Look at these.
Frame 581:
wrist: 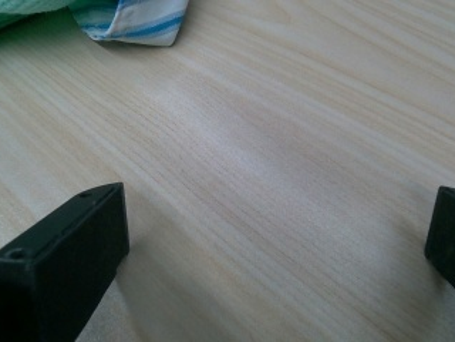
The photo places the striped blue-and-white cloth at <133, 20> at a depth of 5.2 inches.
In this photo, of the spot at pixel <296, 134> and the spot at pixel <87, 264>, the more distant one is the spot at pixel <296, 134>.
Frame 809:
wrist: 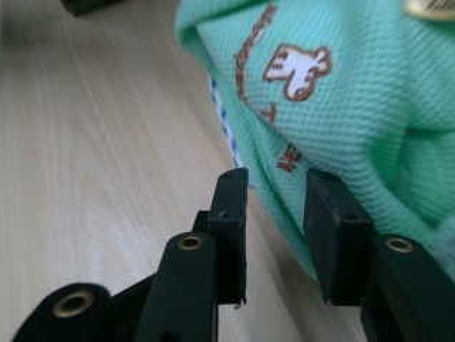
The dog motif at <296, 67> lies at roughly 4.2 inches from the camera.
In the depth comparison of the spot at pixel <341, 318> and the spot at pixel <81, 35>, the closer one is the spot at pixel <341, 318>.
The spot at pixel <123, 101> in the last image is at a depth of 7.5 inches.
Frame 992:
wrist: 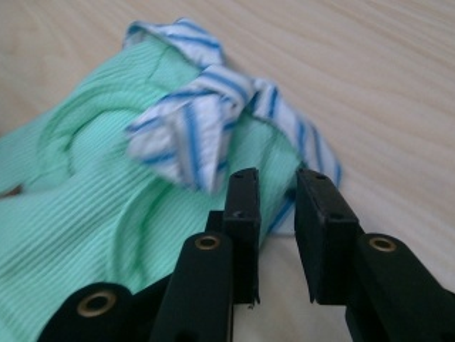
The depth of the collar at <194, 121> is 4.4 inches.
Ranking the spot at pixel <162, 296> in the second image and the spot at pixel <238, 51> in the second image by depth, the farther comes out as the spot at pixel <238, 51> in the second image.
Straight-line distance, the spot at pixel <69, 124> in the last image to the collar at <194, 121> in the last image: 3.5 inches.
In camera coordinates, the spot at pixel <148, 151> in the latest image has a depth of 4.2 inches.
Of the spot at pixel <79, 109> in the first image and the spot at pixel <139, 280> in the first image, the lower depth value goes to the spot at pixel <139, 280> in the first image.
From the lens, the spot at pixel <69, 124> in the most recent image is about 6.5 inches away.
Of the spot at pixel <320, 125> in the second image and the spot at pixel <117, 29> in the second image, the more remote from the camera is the spot at pixel <117, 29> in the second image.
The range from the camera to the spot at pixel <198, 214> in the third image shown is 4.7 inches.
